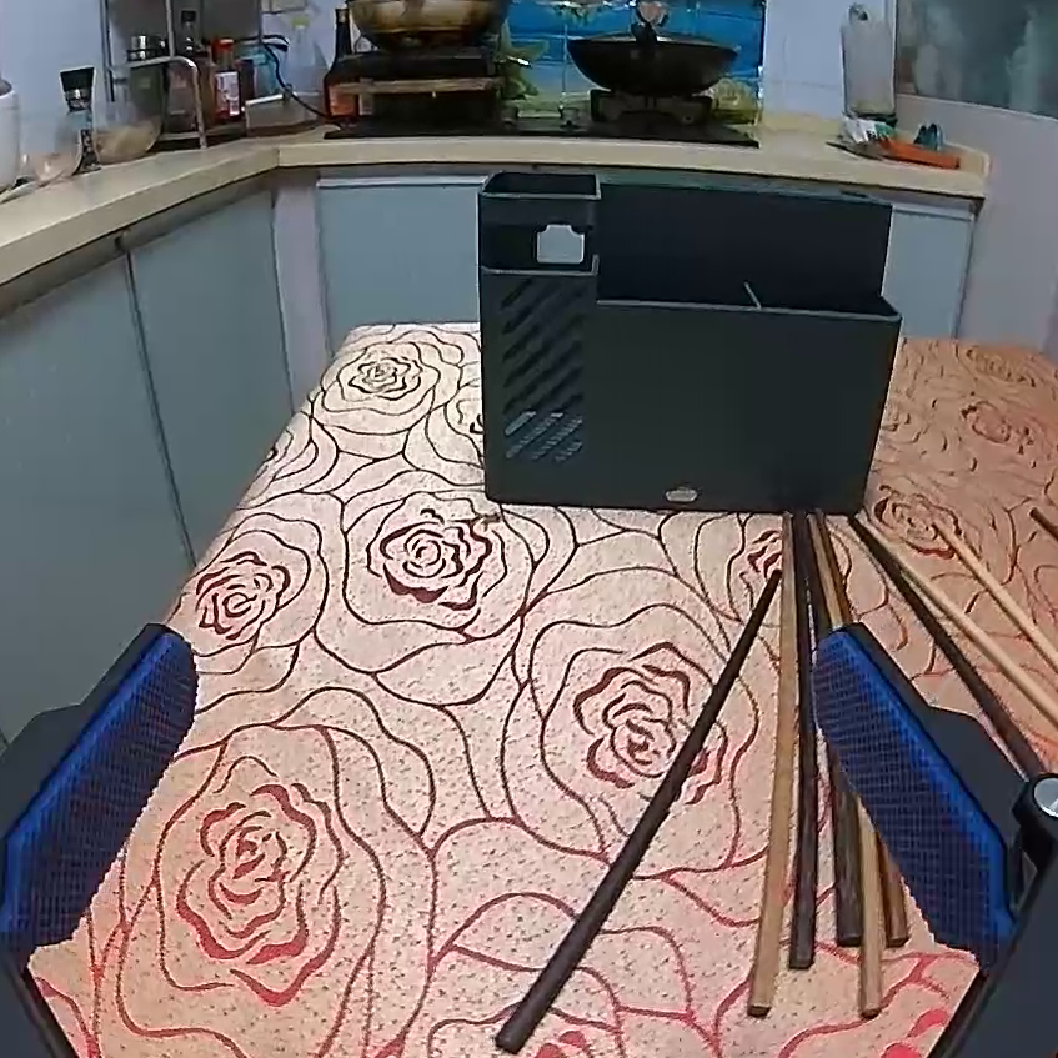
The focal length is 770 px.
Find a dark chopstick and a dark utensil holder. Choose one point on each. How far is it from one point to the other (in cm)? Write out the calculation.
Dark chopstick: at (621, 870), depth: about 21.2 cm
Dark utensil holder: at (690, 345), depth: about 35.8 cm
Difference across the image: about 18.5 cm
Depth difference = 35.8 - 21.2 = 14.6 cm
Distance = sqrt(difference across the image^2 + depth difference^2) = sqrt(18.5^2 + 14.6^2) = 23.6 cm
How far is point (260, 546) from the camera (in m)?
0.376
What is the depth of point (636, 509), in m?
0.404
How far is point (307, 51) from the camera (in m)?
1.554
